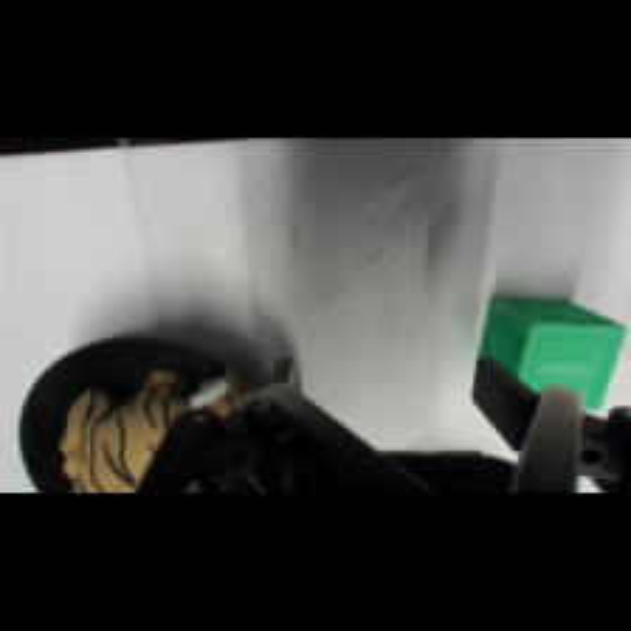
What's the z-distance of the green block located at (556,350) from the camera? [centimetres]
Around 20 cm
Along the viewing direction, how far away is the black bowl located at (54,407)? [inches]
Around 9 in
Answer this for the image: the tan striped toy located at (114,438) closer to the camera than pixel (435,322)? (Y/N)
Y
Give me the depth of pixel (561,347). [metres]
Around 0.20 m
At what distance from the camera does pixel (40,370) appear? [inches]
Around 11 in
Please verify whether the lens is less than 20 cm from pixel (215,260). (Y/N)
N
